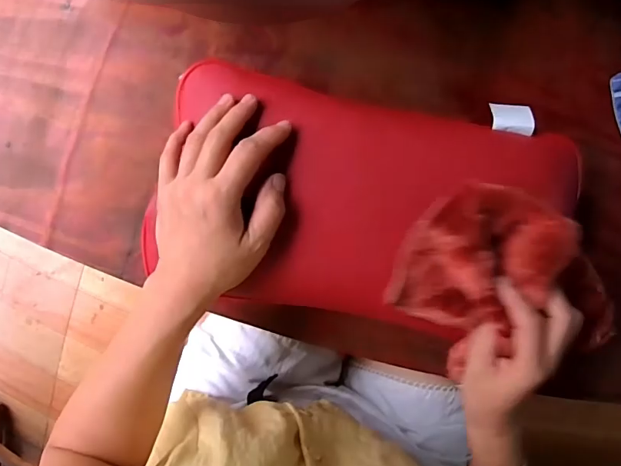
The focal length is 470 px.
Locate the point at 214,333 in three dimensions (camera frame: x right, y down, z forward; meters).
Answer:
(-0.104, 0.111, 0.505)

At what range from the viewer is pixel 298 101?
35.6 centimetres

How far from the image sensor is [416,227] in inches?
13.23

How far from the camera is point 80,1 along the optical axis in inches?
17.49

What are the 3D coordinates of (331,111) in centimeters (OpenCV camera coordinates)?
(1.6, -9.3, 35.4)

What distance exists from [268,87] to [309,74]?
4.14 inches

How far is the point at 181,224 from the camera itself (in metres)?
0.32

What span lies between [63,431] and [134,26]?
405 millimetres

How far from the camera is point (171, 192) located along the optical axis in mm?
337

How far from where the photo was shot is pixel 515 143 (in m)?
0.38

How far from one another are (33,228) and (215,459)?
0.32 metres

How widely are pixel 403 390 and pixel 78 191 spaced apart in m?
0.40

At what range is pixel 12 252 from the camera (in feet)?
2.73

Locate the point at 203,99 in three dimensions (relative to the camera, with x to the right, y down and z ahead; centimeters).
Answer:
(-8.6, -10.5, 36.0)

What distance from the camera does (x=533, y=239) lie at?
305 millimetres

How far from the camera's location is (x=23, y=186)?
1.463ft

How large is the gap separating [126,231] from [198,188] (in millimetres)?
183
